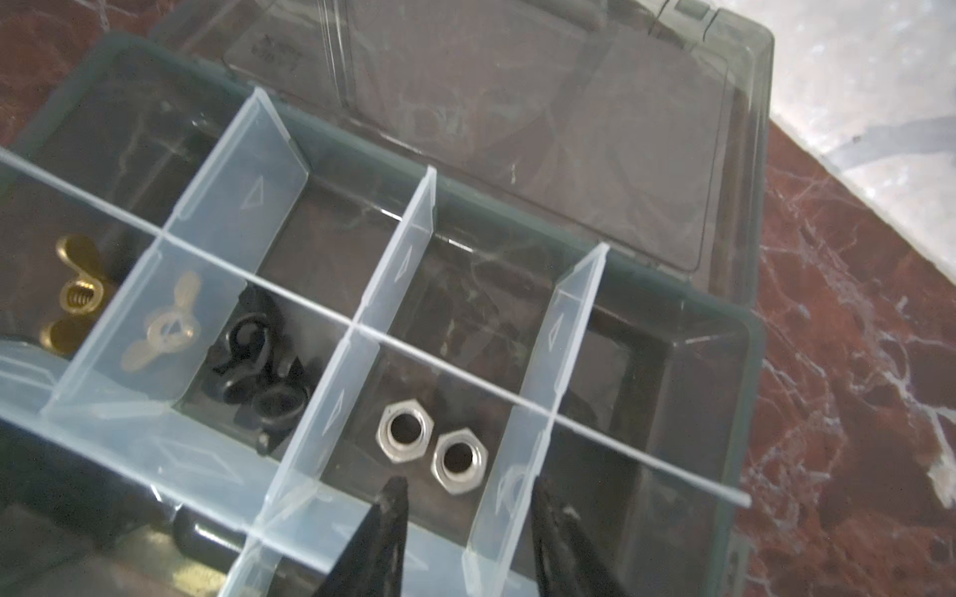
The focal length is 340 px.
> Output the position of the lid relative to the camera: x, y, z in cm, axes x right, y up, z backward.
[8.1, 11.4, -21.0]
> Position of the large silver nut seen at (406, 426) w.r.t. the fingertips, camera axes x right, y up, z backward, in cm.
[-2.7, -0.5, -6.6]
